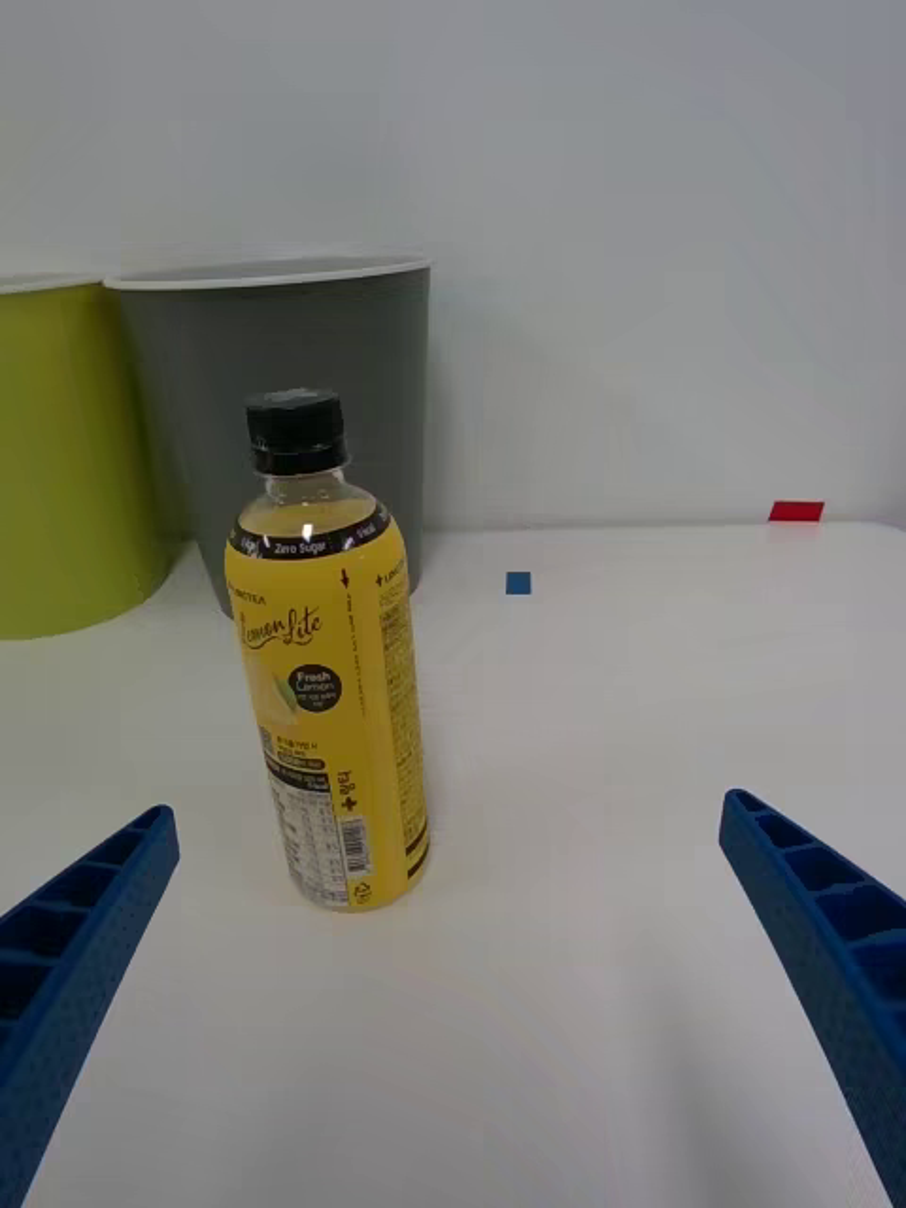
- the bottle seen at (325, 663)_width: 59 mm
- the green bin seen at (67, 453) observed depth: 477 mm
- more distant of the bottle seen at (325, 663) / the gray bin seen at (387, 359): The gray bin
- spatial distance the bottle seen at (325, 663) to the green bin seen at (67, 453): 332 mm
